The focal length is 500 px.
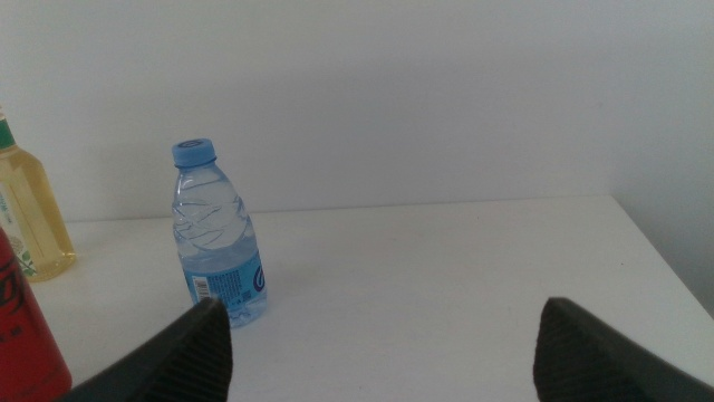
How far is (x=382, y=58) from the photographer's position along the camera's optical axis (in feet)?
1.885

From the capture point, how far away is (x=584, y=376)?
0.314 feet

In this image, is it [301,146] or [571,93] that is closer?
[571,93]

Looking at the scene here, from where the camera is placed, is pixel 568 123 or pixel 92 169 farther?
pixel 92 169

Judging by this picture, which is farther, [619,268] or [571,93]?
[571,93]

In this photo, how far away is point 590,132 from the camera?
58.5 centimetres

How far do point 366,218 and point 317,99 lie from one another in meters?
0.155

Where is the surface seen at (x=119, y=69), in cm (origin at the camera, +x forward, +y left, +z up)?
(61.2, 28.6, 15.7)

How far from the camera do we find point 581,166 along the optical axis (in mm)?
604

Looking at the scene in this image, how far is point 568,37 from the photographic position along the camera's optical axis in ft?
1.785

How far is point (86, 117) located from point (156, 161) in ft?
0.327

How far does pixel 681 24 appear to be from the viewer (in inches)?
20.70

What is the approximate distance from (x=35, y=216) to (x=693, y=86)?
2.380 ft

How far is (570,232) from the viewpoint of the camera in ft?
1.781

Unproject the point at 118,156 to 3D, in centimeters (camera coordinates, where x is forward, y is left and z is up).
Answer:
(66.3, 31.1, 5.7)

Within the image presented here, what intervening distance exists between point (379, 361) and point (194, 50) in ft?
1.371

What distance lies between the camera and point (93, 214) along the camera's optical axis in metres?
0.704

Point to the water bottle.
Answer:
(214, 246)
